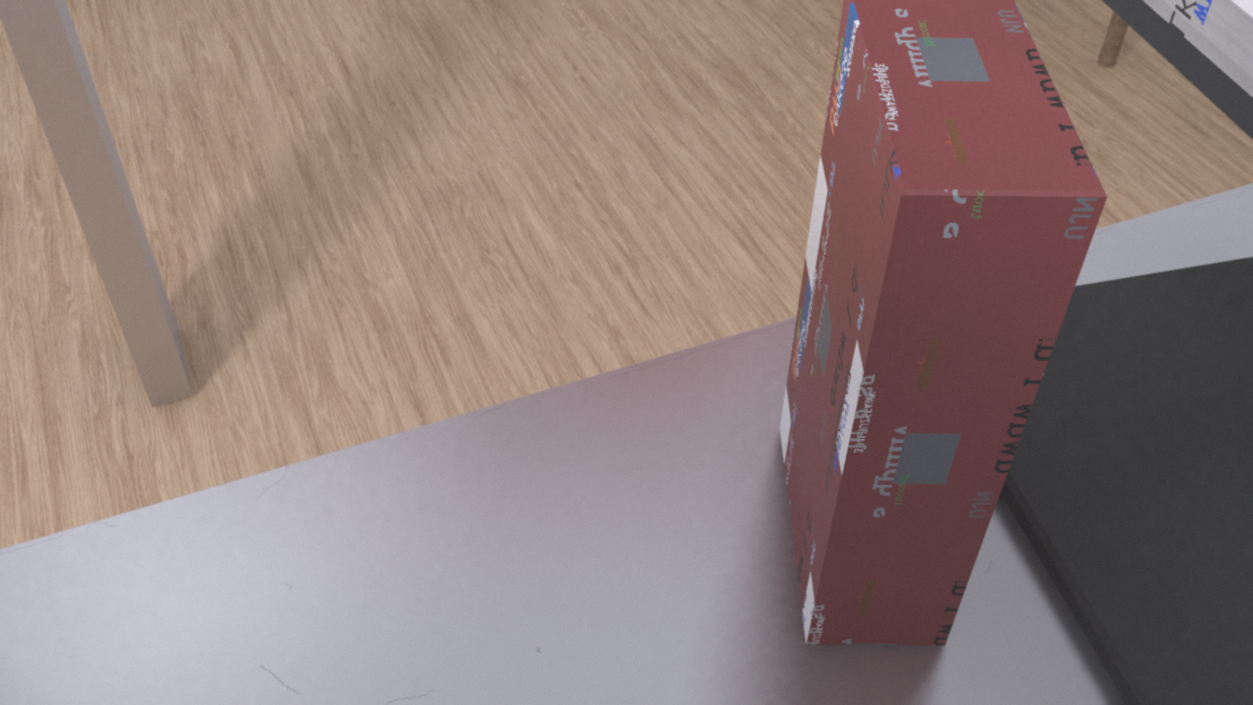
distance camera to the spot at (950, 220) (cm) ... 24.0
est. distance the box @ (924, 308) to the spot at (1073, 103) (cm) ... 174.4
the spot at (1062, 532) depth beyond the spot at (1022, 118) (cm) ... 11.4
range to the box @ (924, 308) (cm) ... 25.7
direct distance the spot at (950, 220)–the spot at (1022, 118) (cm) ... 3.3
the spot at (1240, 509)/the spot at (1073, 103) closer to camera ... spot at (1240, 509)
